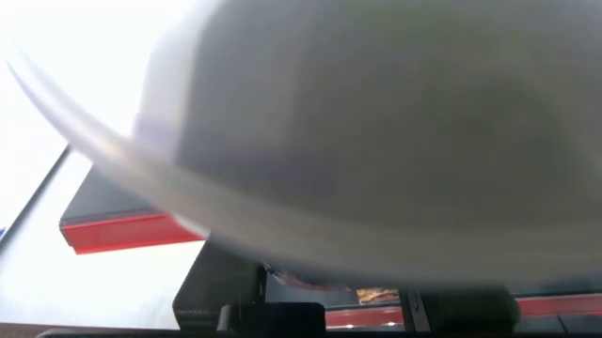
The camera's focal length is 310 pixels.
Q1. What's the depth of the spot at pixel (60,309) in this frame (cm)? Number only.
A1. 123.2

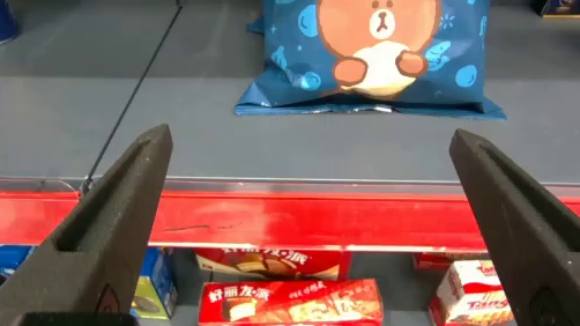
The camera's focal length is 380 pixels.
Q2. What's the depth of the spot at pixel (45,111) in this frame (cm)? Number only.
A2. 31.7

